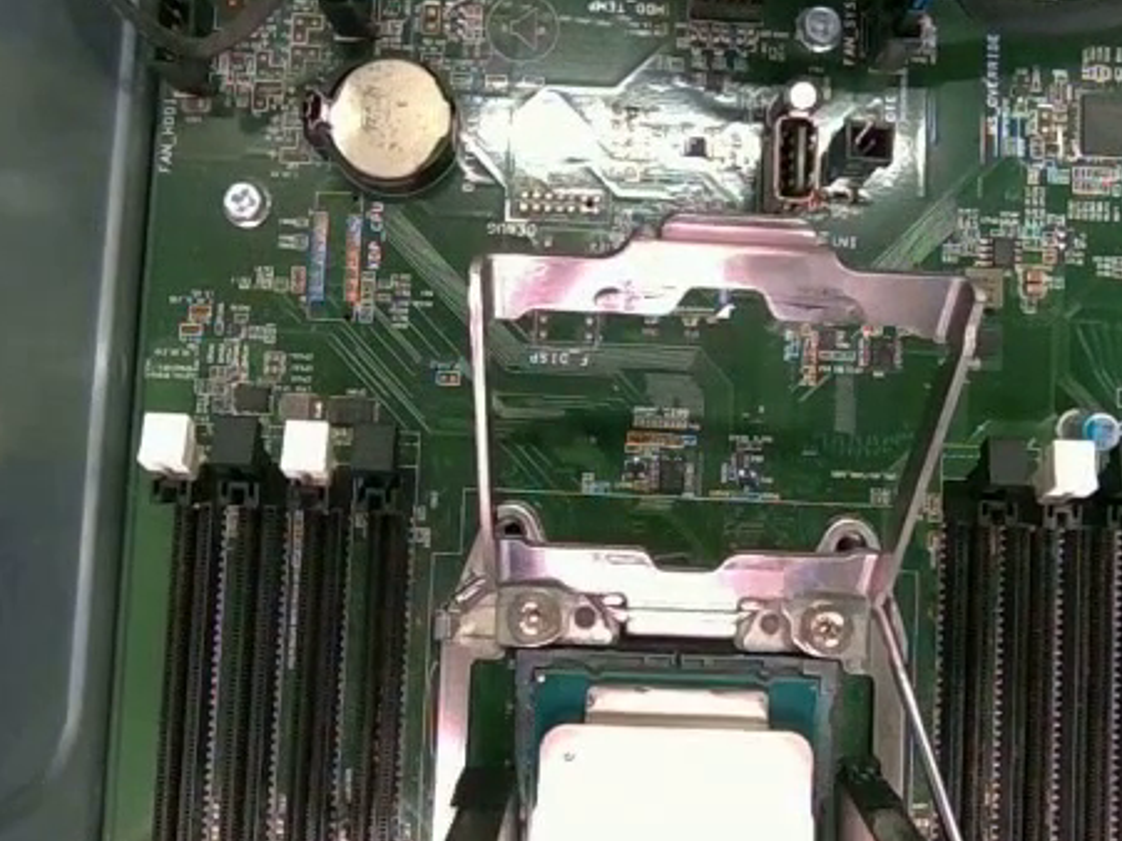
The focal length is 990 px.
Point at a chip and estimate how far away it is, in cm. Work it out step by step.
Pixel: (1108, 113)
Endpoints: (1113, 93), (1113, 157)
Size in the image = 157 - 93 = 64 px
True size ~ 1.1 cm
Distance from the camera = focal length * true size / size in the image = 990 * 1.1 / 64 = 17.0 cm
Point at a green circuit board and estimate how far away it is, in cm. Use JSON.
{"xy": [1048, 172], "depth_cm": 16.9}
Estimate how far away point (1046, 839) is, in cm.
15.8
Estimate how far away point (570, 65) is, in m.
0.167
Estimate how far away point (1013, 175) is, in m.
0.169
